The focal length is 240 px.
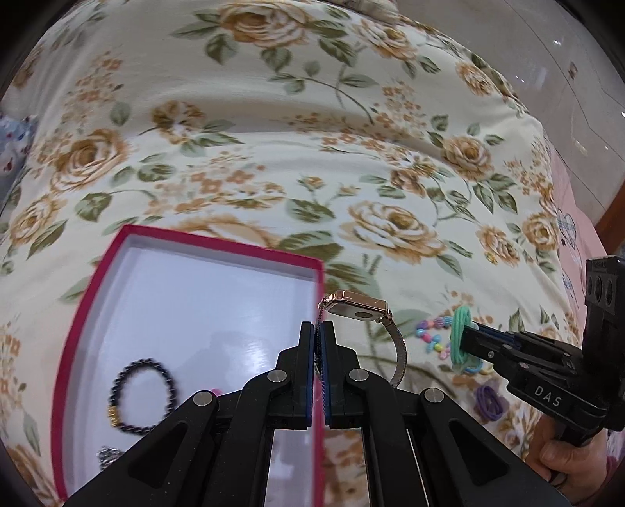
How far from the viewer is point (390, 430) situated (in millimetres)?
51

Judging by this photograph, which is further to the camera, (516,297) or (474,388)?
(516,297)

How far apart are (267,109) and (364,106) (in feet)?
0.636

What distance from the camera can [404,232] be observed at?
1.062 feet

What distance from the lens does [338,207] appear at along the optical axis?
0.322 m

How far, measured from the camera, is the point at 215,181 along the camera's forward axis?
306 mm

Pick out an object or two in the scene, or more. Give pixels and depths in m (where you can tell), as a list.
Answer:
- red-rimmed box (98, 289)
- purple hair tie (490, 402)
- floral bedspread (274, 137): 0.387 m
- dark beaded bracelet (143, 398)
- colourful bead string (432, 335)
- rose-gold watch (358, 308): 0.129 m

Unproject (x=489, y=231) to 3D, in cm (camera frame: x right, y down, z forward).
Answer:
(37.7, -7.8, 42.4)

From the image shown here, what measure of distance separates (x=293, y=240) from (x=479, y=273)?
28.8 centimetres

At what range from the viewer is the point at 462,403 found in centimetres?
18.8

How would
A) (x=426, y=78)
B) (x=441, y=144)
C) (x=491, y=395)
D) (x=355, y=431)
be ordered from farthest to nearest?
(x=441, y=144)
(x=426, y=78)
(x=491, y=395)
(x=355, y=431)

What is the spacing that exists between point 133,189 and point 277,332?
29.9cm

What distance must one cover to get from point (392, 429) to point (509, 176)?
2.509 feet

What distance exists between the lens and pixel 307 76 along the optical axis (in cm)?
34.3

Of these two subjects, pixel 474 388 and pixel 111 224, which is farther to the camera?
pixel 111 224

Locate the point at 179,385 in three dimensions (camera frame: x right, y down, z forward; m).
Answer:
(-0.107, 0.092, 0.149)

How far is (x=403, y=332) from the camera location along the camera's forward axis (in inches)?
9.21

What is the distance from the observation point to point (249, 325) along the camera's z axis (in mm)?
198
